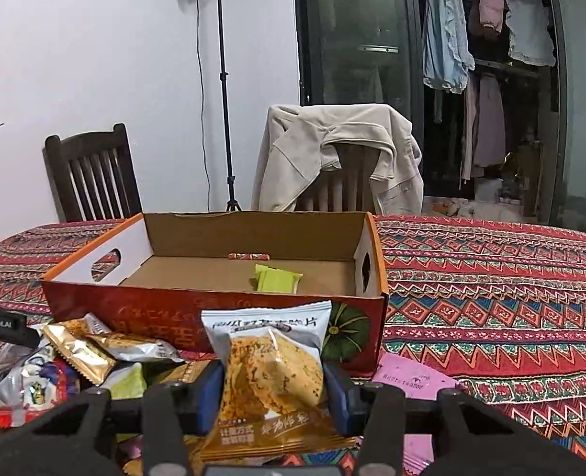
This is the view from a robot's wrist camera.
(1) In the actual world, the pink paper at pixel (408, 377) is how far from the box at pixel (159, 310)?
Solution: Somewhere around 20.0 cm.
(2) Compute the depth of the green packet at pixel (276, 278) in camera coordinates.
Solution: About 37.8 cm from the camera.
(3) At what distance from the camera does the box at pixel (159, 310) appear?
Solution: I'd say 27.0 cm.
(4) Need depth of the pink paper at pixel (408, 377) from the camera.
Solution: Roughly 23.0 cm from the viewpoint.
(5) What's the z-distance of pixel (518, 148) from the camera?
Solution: Its depth is about 313.7 cm.
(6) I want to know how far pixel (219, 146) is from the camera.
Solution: 180.6 cm from the camera.
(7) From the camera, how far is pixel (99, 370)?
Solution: About 21.2 cm.
